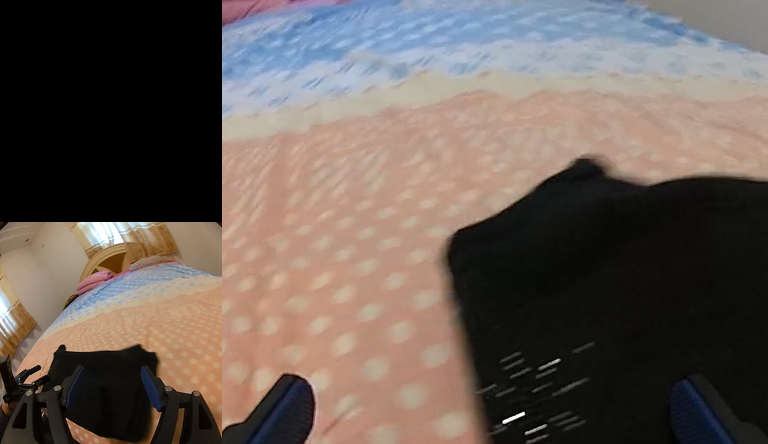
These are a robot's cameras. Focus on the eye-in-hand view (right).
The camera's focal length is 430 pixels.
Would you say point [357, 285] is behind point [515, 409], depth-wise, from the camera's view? Yes.
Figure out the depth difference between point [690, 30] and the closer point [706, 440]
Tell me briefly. by 67.6 cm
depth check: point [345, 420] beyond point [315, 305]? No.
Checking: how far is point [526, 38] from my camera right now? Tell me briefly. I'd estimate 60.2 cm.
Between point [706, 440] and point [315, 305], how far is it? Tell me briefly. Looks like 17.1 cm.
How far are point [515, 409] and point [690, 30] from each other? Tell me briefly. I get 87.0 cm.
